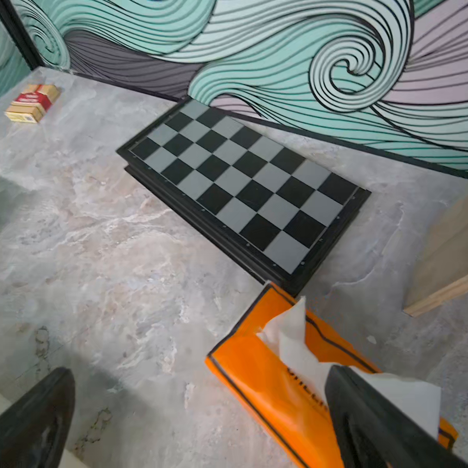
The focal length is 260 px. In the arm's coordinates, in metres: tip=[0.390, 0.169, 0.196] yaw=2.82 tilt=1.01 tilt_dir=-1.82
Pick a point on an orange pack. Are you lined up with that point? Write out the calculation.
Orange pack: pixel (266, 387)
Going straight down, the gripper lands at: (220, 394)
Error right in the image ≈ 0.036 m
Error up in the image ≈ 0.003 m
Image right, in the arm's axes = (cos(yaw), sin(yaw)) = (cos(2.82), sin(2.82)) = (-0.949, 0.316)
Image up, in the arm's axes = (-sin(yaw), cos(yaw)) = (-0.316, -0.949)
Move = error right · image right + error up · image up = 0.036 · (-0.949, 0.316) + 0.003 · (-0.316, -0.949) = (-0.035, 0.009) m
Goal = tip + move = (0.390, 0.169) + (-0.035, 0.009) = (0.355, 0.178) m
Distance to move = √((-0.035)² + 0.009²) = 0.036 m
Lined up (within 0.02 m)? 0.036 ≥ 0.02, so no
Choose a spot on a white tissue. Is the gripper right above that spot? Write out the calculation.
White tissue: pixel (415, 395)
Going straight down, the gripper lands at: (220, 394)
Error right in the image ≈ 0.123 m
Error up in the image ≈ -0.002 m
Image right, in the arm's axes = (cos(yaw), sin(yaw)) = (cos(2.82), sin(2.82)) = (-0.949, 0.316)
Image up, in the arm's axes = (-sin(yaw), cos(yaw)) = (-0.316, -0.949)
Move = error right · image right + error up · image up = 0.123 · (-0.949, 0.316) + (-0.002) · (-0.316, -0.949) = (-0.116, 0.041) m
Goal = tip + move = (0.390, 0.169) + (-0.116, 0.041) = (0.274, 0.210) m
Distance to move = √((-0.116)² + 0.041²) = 0.123 m
Lined up (within 0.02 m)? 0.123 ≥ 0.02, so no
